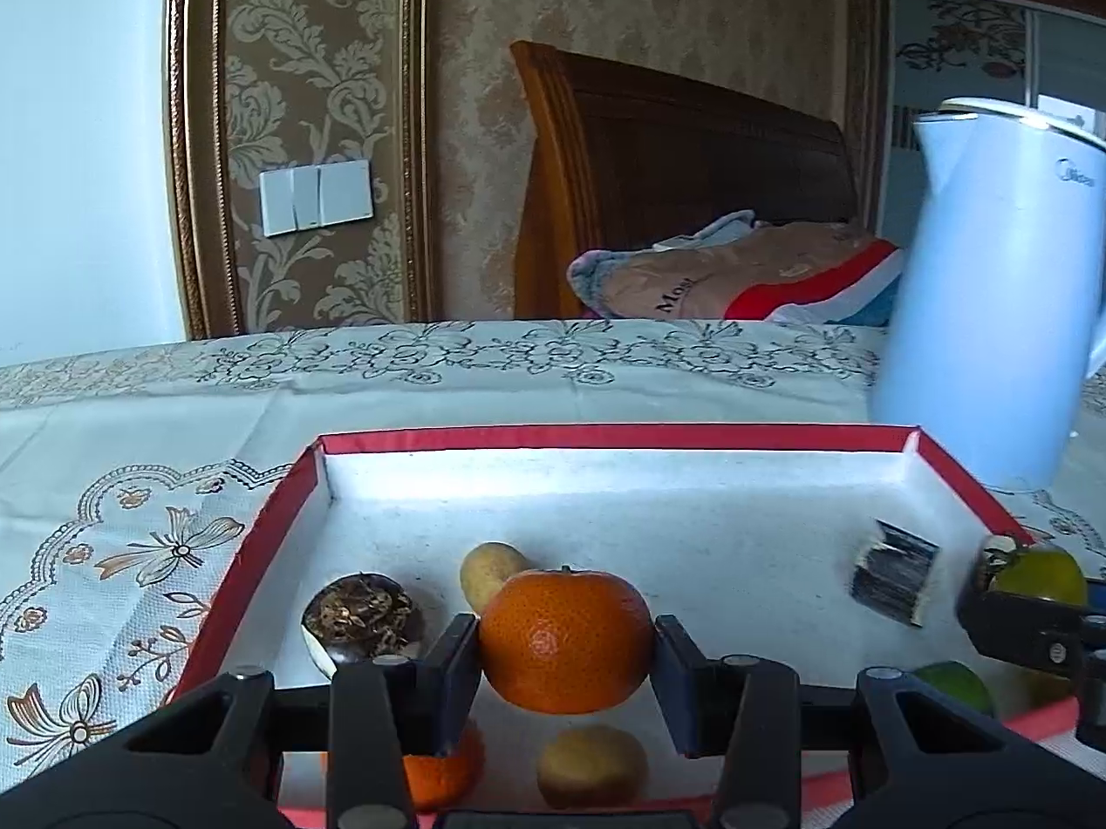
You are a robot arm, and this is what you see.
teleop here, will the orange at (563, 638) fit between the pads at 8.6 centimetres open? Yep.
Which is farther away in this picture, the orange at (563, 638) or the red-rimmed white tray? red-rimmed white tray
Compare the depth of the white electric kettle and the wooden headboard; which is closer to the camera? white electric kettle
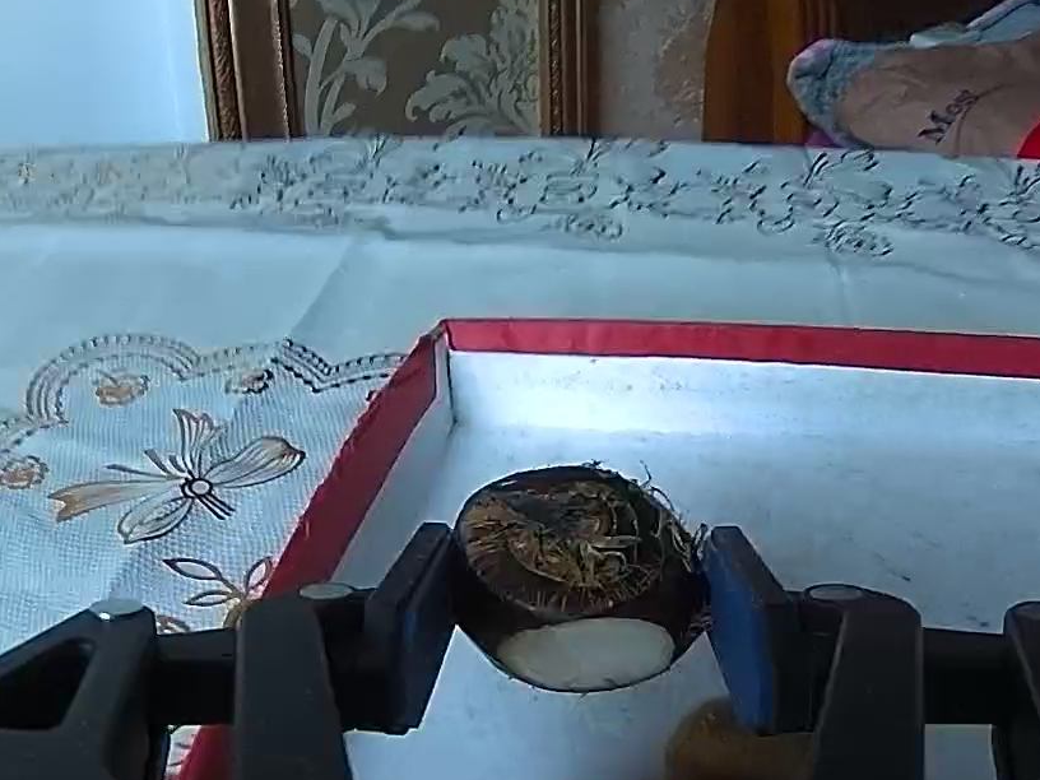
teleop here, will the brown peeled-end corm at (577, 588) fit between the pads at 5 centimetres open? Yep.
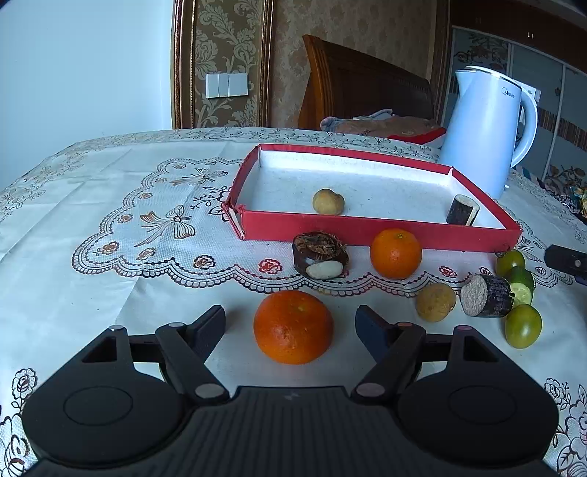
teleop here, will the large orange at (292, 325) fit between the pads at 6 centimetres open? Yep.
